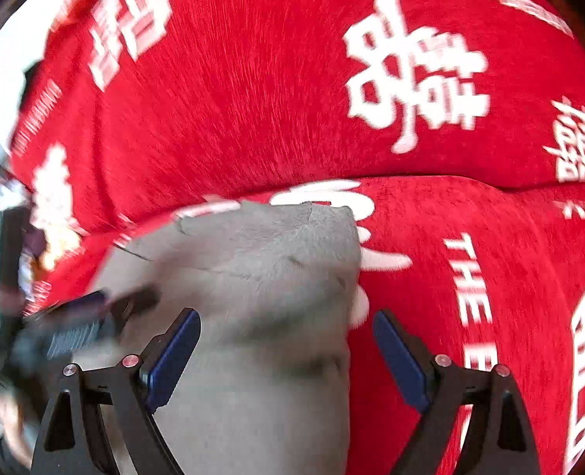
[INFO] depth difference (the point at (x=245, y=96) farther than the point at (x=391, y=69)): 2.0 inches
[INFO] depth difference (the point at (x=364, y=202) farther than the point at (x=476, y=237)): 3.3 inches
[INFO] depth difference (the point at (x=306, y=196) farther than the point at (x=368, y=223)): 2.3 inches
[INFO] measured depth of the point at (x=405, y=301): 6.8 inches
[INFO] true distance the point at (x=364, y=202) to the point at (x=405, y=301): 5.5 inches
[INFO] distance between the point at (x=306, y=196) and the point at (x=245, y=96): 6.1 inches
[INFO] the point at (x=476, y=237) → the point at (x=368, y=223) length: 4.8 inches
